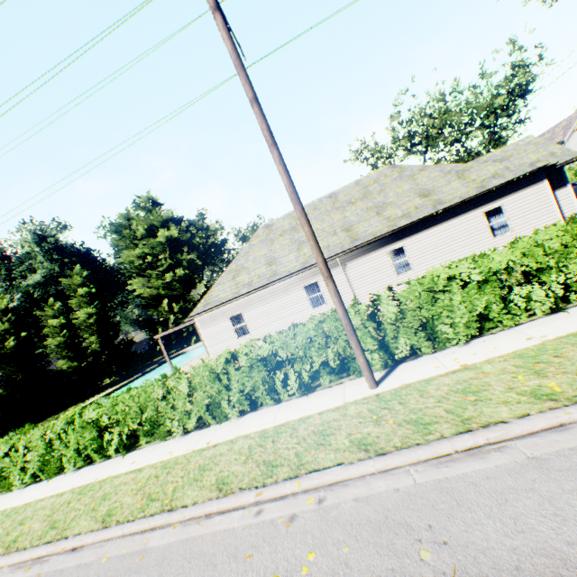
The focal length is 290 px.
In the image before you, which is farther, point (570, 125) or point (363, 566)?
point (570, 125)

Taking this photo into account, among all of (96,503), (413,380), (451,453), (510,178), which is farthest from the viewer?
(510,178)

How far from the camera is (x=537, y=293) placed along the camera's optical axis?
638 centimetres

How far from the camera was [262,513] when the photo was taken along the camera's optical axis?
429cm

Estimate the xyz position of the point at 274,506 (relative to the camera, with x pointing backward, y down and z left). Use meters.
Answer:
(-4.34, 3.27, 0.21)

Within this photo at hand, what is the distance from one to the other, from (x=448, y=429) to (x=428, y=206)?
13.9 meters

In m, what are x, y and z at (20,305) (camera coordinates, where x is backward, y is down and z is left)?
(-41.03, 2.37, 38.15)

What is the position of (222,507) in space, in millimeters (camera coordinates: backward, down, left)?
(-4695, 3558, 1078)

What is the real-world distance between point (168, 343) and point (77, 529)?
4382cm

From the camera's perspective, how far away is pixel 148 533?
493cm

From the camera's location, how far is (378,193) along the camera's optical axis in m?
18.2

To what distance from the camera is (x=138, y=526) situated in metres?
5.05

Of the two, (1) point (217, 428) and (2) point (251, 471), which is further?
(1) point (217, 428)

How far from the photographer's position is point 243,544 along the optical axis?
3883mm

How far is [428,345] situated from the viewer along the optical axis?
7.05 m

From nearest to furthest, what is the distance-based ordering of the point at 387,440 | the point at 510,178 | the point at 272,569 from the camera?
the point at 272,569 → the point at 387,440 → the point at 510,178

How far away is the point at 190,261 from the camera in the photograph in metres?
46.7

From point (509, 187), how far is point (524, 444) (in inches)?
595

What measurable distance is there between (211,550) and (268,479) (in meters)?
1.19

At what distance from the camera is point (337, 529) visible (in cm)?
352

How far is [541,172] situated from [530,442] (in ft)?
52.1

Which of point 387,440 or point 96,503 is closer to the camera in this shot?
point 387,440

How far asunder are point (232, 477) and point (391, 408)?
126 inches
